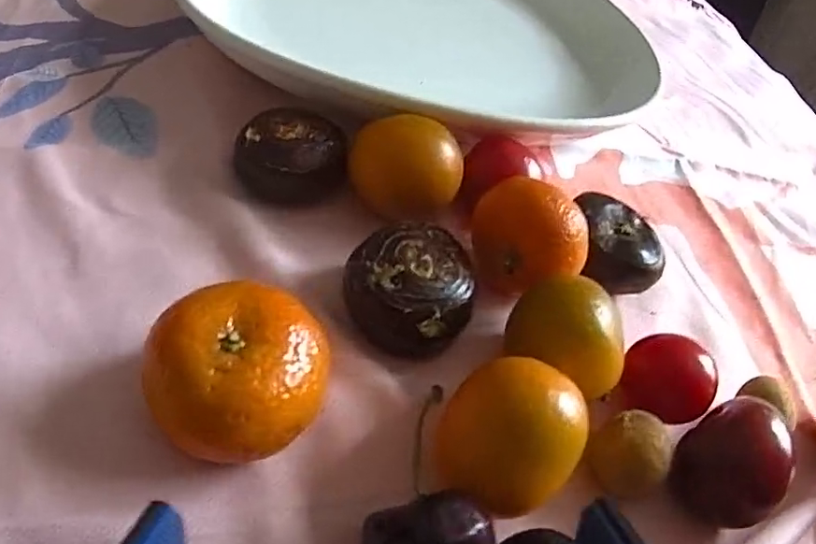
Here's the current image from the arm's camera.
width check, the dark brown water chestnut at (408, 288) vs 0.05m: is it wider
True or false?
False

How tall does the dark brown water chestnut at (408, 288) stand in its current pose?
Around 0.020m

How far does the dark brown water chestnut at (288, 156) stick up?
Around 0.019m

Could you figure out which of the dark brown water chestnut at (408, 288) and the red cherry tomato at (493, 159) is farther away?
The red cherry tomato

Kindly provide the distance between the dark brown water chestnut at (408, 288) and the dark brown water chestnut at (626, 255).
Around 0.082m

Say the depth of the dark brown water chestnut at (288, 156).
Around 0.178m

